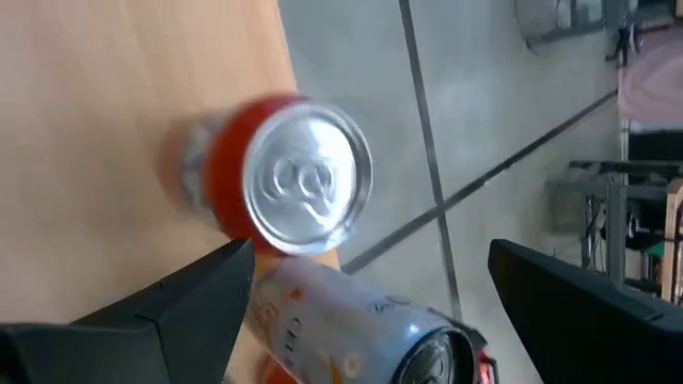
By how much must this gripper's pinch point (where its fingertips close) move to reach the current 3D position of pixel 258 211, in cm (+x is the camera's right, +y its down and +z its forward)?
(-3.9, -1.2, 0.2)

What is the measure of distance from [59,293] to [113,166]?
2.76 inches

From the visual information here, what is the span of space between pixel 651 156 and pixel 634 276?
55.34 inches

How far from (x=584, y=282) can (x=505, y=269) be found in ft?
0.08

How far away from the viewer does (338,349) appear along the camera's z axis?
0.13m

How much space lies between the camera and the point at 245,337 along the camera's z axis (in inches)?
9.55

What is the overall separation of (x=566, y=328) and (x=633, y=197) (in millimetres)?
3367

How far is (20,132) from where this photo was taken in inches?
6.35

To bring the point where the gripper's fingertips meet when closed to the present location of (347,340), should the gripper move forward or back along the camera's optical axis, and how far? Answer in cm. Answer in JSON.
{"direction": "forward", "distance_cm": 2.1}

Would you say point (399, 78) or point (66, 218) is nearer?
point (66, 218)

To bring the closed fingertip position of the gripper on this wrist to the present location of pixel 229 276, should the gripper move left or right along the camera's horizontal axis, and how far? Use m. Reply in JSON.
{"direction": "left", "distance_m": 0.040}

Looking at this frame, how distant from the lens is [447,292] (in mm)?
2169

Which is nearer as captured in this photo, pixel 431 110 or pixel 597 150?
pixel 431 110

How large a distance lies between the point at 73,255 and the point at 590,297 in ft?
0.72

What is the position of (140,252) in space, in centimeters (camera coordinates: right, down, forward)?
(-11.9, 3.5, 19.7)

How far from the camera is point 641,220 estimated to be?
8.989 feet

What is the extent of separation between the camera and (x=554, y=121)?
289.7 cm

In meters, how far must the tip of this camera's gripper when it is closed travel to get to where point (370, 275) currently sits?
1.67

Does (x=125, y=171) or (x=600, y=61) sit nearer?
(x=125, y=171)

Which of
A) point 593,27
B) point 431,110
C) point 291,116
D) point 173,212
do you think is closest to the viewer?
point 291,116

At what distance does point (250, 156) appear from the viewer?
10.7cm

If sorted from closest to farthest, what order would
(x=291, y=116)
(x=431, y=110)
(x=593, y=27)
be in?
1. (x=291, y=116)
2. (x=431, y=110)
3. (x=593, y=27)

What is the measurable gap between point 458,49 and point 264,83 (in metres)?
2.01

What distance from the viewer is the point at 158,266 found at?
0.669ft

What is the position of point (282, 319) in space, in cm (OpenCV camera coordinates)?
(-3.1, 6.0, 16.1)

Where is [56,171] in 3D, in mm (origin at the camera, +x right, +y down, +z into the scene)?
(-146, -10, 170)

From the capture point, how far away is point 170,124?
201 millimetres
